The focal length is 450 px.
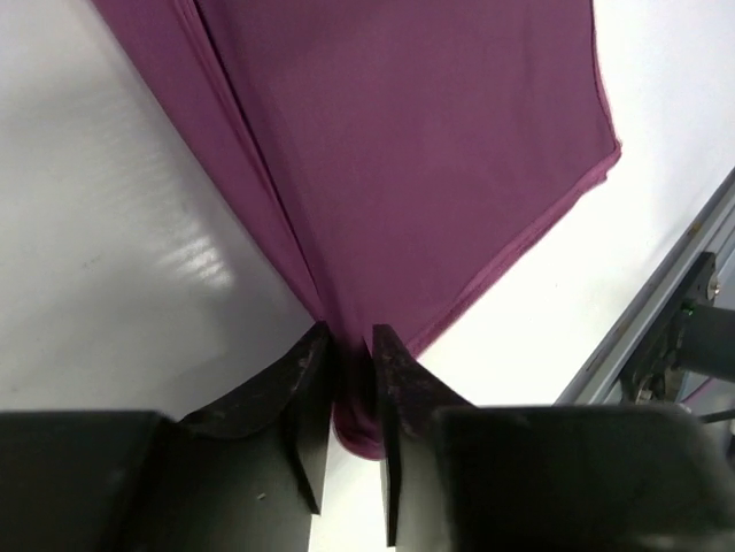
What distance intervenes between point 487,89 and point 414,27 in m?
0.048

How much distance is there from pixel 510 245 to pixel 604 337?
0.157m

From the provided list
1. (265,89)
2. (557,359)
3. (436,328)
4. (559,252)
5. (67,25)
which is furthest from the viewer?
(557,359)

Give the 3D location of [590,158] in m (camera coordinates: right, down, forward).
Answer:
(0.131, -0.074, 0.266)

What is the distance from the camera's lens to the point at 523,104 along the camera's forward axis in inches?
8.51

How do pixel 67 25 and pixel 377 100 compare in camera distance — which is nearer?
pixel 67 25

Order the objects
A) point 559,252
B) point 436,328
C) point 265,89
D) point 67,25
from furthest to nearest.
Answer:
point 559,252
point 436,328
point 265,89
point 67,25

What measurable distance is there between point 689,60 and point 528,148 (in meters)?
0.237

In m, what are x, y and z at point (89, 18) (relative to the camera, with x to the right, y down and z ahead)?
(-0.066, -0.062, 0.104)

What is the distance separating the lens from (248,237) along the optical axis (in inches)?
5.42

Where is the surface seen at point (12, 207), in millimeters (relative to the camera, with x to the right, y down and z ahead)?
(-81, -17, 101)

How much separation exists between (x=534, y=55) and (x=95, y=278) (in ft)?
0.696

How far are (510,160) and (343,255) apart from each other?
0.106m

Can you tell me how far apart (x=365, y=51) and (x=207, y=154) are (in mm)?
69

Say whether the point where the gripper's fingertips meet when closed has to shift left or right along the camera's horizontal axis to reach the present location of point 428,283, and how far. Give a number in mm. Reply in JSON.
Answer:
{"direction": "right", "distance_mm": 30}

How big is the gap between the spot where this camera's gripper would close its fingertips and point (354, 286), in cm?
2.1

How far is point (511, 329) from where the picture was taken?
24.3 cm

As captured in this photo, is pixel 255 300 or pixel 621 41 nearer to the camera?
pixel 255 300

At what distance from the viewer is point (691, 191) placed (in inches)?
15.87

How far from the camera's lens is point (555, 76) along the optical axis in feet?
0.758

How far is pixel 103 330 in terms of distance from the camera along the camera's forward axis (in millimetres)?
117

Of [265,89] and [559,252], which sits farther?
[559,252]

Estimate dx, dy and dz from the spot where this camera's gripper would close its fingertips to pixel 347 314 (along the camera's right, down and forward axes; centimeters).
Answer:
(-0.2, -0.5, 1.1)

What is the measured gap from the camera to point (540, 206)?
9.40 inches

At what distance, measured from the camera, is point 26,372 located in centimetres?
10.7

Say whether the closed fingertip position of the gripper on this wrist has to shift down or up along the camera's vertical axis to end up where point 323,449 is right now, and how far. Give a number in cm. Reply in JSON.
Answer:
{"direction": "down", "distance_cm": 2.5}

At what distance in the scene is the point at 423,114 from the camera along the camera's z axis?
17.5 centimetres
